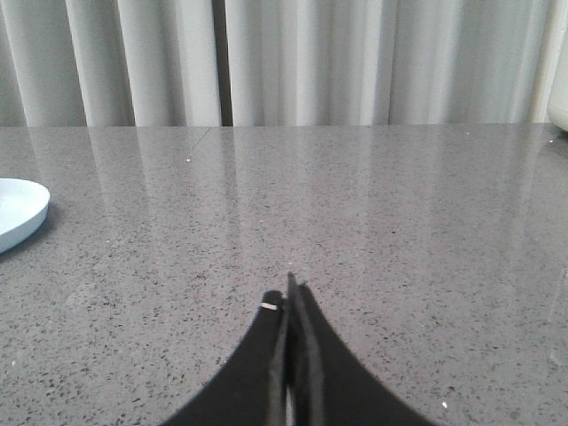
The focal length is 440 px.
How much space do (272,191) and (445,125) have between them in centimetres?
42.4

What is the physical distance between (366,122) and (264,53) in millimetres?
207

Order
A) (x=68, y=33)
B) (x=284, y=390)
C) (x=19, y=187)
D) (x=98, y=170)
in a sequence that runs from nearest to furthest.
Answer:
(x=284, y=390), (x=19, y=187), (x=98, y=170), (x=68, y=33)

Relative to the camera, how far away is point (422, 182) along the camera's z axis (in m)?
0.491

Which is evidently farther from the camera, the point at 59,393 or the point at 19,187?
the point at 19,187

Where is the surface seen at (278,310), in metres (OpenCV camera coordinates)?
(-0.001, 0.024, 0.099)

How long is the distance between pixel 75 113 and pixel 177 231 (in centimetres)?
52.8

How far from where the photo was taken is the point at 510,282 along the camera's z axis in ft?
0.996

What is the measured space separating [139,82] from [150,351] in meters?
0.616

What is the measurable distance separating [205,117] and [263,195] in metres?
0.367

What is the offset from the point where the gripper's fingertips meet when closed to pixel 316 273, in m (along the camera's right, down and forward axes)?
(0.023, 0.020, 0.200)

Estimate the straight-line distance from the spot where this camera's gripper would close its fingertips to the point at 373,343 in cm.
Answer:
14.9

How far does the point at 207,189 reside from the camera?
483 mm

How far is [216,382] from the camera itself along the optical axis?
0.239 feet

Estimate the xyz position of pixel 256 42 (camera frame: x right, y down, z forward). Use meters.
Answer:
(-0.042, -0.266, 0.728)

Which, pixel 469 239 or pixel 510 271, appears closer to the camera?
pixel 510 271

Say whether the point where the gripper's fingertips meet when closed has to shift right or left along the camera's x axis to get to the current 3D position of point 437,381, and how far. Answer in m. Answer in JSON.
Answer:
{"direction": "right", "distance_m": 0.076}

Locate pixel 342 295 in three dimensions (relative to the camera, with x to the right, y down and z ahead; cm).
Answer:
(4.1, 6.2, 29.2)

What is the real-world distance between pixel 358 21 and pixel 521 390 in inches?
24.16

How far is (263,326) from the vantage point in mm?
92

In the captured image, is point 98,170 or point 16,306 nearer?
point 16,306

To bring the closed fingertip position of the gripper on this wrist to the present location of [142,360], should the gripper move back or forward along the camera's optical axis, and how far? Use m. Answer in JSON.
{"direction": "forward", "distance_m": 0.123}

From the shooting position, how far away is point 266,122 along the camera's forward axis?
2.584 ft

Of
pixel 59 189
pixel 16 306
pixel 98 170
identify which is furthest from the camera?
pixel 98 170

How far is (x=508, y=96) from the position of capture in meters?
0.745

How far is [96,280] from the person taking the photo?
31.5cm

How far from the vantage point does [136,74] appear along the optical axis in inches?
29.70
